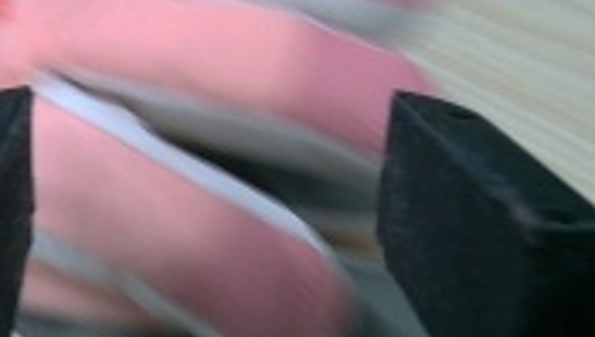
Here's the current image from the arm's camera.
the spot at 164,229 z distance from camera	12.6 centimeters
nearest to cam (the spot at 399,182|the spot at 385,79)	the spot at 399,182
Euclidean the spot at 555,331–the spot at 103,195	7.5 centimeters
far object the spot at 103,195 vs the spot at 385,182	the spot at 103,195
distant one of the spot at 209,294, the spot at 555,331	the spot at 209,294
the spot at 385,79 to the spot at 209,294 straight line	4.9 centimeters
point-to-point distance the spot at 399,182–the spot at 164,229	4.5 centimeters
